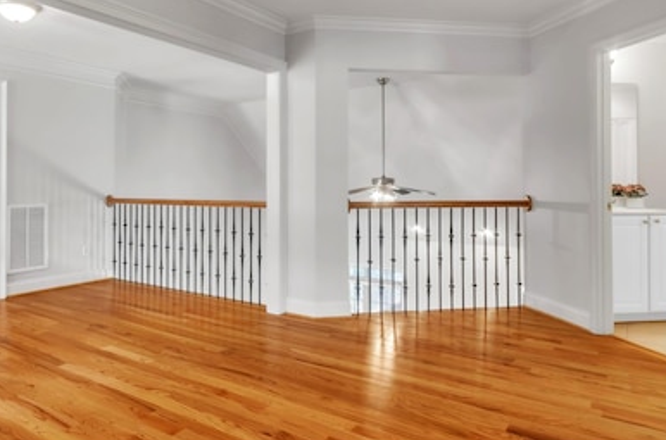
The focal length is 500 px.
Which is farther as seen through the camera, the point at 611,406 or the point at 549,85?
the point at 549,85

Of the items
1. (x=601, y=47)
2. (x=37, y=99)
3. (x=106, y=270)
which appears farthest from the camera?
(x=106, y=270)

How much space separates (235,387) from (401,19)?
9.89 feet

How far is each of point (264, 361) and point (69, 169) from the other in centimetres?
330

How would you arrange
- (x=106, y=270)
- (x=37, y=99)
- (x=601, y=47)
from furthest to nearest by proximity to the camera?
(x=106, y=270)
(x=37, y=99)
(x=601, y=47)

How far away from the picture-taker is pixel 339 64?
3994mm

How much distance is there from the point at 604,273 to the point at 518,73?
1.73 m

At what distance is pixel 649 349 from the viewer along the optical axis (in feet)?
12.0

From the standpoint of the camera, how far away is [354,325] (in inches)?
155

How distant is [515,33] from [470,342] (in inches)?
101

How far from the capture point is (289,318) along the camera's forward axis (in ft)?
13.2

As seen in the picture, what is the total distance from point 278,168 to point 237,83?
2.36 m

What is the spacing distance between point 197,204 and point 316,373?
2.39m

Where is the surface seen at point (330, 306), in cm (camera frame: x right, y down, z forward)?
(-5, 67, 410)

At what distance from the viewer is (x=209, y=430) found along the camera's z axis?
2.20m

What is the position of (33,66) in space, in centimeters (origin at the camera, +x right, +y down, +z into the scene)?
(-290, -148, 439)

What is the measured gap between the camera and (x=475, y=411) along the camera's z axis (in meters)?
2.54

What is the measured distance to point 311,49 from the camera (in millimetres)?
3943

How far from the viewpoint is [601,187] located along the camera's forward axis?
376 centimetres

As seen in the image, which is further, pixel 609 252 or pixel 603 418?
pixel 609 252

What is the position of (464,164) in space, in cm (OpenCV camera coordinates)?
(155, -69, 625)

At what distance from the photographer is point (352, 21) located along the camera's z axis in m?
3.94

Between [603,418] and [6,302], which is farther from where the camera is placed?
[6,302]
